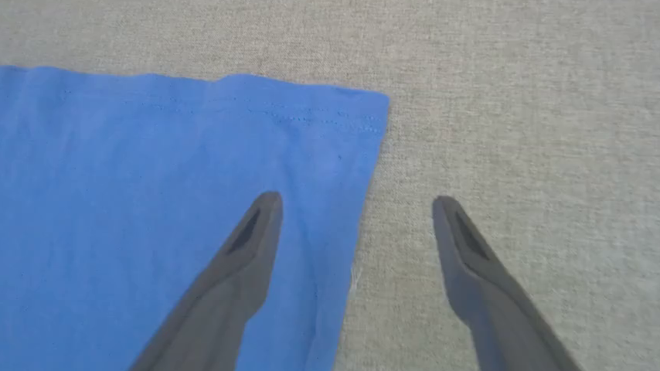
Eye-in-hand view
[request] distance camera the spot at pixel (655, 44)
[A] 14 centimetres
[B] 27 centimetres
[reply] [A] 14 centimetres
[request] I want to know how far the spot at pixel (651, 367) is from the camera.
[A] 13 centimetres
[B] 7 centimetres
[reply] [A] 13 centimetres
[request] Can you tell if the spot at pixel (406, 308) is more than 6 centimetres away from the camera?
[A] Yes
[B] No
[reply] [A] Yes
